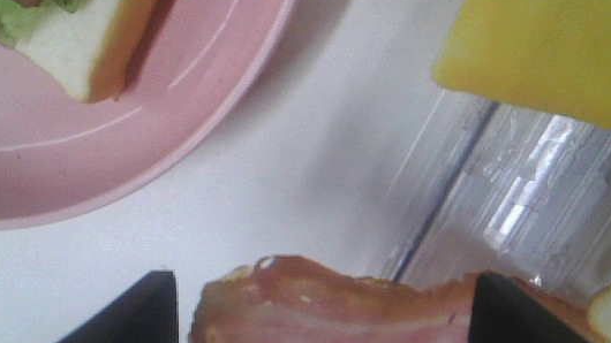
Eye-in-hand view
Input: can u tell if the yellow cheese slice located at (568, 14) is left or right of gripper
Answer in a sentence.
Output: From the hand's current position, the yellow cheese slice located at (568, 14) is to the right.
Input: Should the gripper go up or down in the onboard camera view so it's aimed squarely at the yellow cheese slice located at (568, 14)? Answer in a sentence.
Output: In this camera frame, the fingers aim at the yellow cheese slice located at (568, 14) once they move up.
